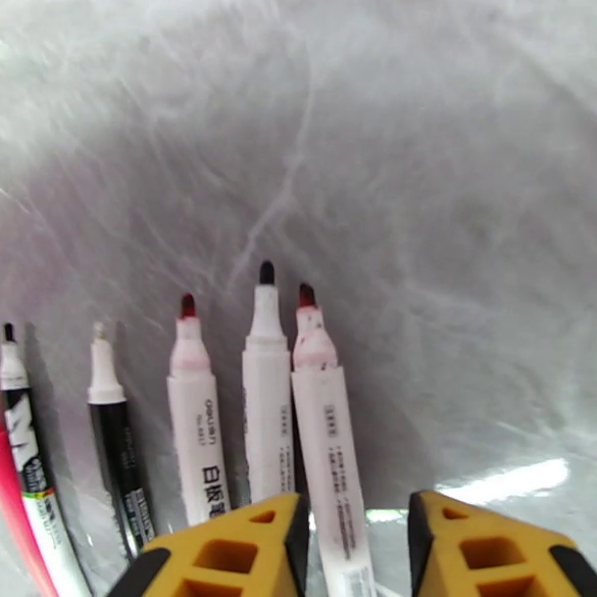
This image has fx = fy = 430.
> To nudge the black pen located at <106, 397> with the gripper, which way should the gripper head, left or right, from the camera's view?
left
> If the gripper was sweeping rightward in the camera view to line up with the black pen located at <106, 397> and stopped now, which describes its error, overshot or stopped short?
overshot
